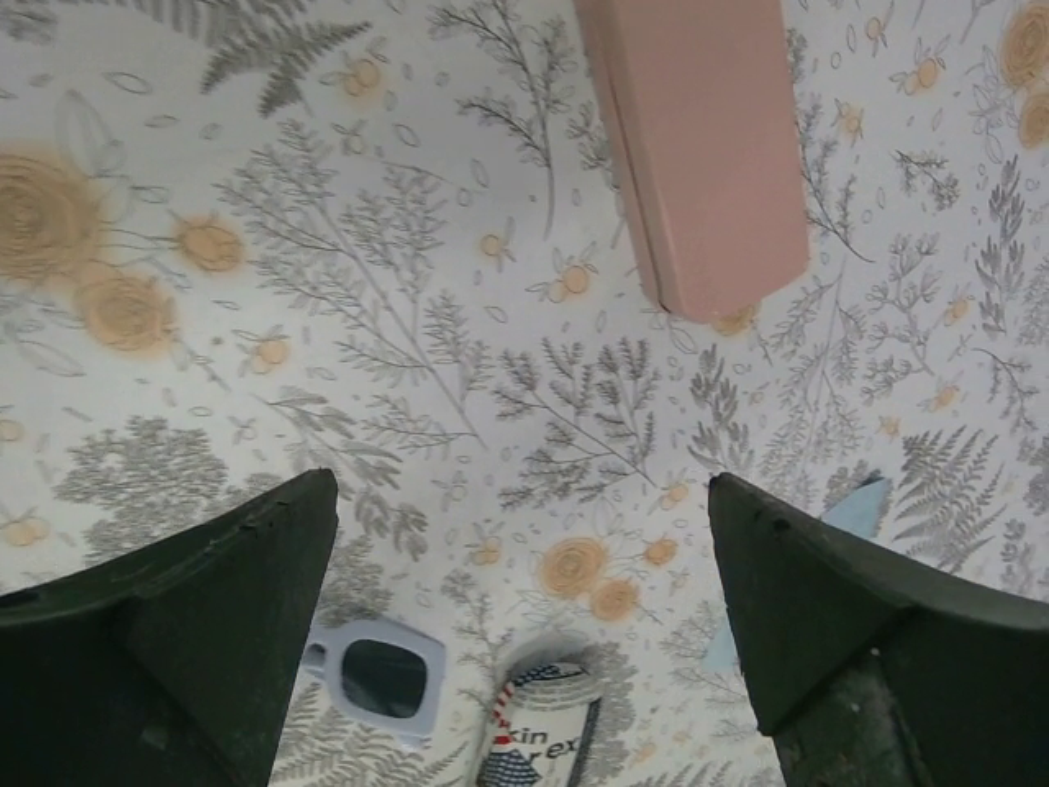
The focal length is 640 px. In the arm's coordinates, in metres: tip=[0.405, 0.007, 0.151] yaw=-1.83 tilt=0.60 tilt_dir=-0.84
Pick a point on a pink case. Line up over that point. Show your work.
Pink case: pixel (690, 72)
Where the gripper would land: (409, 331)
Error right in the picture ≈ 0.105 m
Error up in the picture ≈ 0.099 m
Picture right, in the arm's axes = (cos(yaw), sin(yaw)) = (cos(-1.83), sin(-1.83)) = (-0.256, -0.967)
Picture up, in the arm's axes = (-sin(yaw), cos(yaw)) = (0.967, -0.256)
Move = error right · picture right + error up · picture up = 0.105 · (-0.256, -0.967) + 0.099 · (0.967, -0.256) = (0.069, -0.127) m
New position = tip + move = (0.405, 0.007) + (0.069, -0.127) = (0.474, -0.120) m
Length of the move = √(0.069² + (-0.127)²) = 0.145 m
Lined up already (within 0.02 m)? 0.145 ≥ 0.02, so no
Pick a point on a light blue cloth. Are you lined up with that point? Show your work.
Light blue cloth: pixel (854, 515)
Where the gripper would land: (409, 331)
Error right in the picture ≈ 0.274 m
Error up in the picture ≈ -0.143 m
Picture right, in the arm's axes = (cos(yaw), sin(yaw)) = (cos(-1.83), sin(-1.83)) = (-0.256, -0.967)
Picture up, in the arm's axes = (-sin(yaw), cos(yaw)) = (0.967, -0.256)
Move = error right · picture right + error up · picture up = 0.274 · (-0.256, -0.967) + (-0.143) · (0.967, -0.256) = (-0.208, -0.228) m
New position = tip + move = (0.405, 0.007) + (-0.208, -0.228) = (0.197, -0.221) m
Length of the move = √((-0.208)² + (-0.228)²) = 0.309 m
Lined up (within 0.02 m)? 0.309 ≥ 0.02, so no
